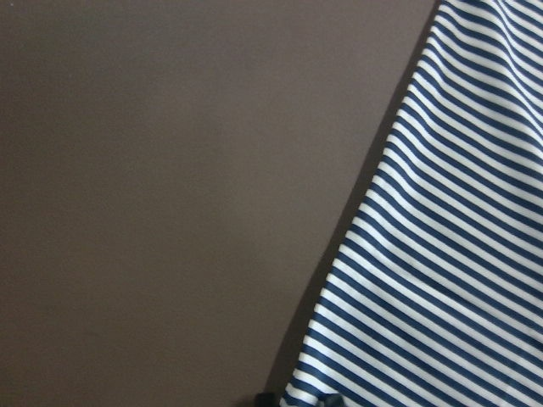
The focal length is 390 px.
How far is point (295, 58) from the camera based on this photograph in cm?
17.8

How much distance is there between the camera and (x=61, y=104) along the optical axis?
0.17 meters

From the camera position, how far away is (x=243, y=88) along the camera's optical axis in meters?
0.17

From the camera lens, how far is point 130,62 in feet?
0.58

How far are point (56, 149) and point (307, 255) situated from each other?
117 mm

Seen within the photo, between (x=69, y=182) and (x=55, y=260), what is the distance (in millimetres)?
33

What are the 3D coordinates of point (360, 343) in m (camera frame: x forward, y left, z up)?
(0.165, -0.037, -0.058)

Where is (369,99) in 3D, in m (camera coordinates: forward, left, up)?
(0.177, -0.044, 0.048)

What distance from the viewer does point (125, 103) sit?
0.17 meters

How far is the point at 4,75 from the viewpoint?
0.17 meters

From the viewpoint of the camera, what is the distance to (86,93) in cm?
17.4

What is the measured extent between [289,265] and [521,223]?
0.11 metres

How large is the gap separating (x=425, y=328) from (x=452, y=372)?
0.072 feet

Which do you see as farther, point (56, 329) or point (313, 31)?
point (313, 31)

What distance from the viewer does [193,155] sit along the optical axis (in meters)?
0.17

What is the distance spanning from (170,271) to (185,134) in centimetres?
5.9

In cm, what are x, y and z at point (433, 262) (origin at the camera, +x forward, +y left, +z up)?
(17.5, -7.2, -2.5)

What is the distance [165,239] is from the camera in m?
0.17

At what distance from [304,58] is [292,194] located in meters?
0.06

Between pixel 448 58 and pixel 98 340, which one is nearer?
pixel 98 340

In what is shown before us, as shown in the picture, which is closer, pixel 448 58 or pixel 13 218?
pixel 13 218
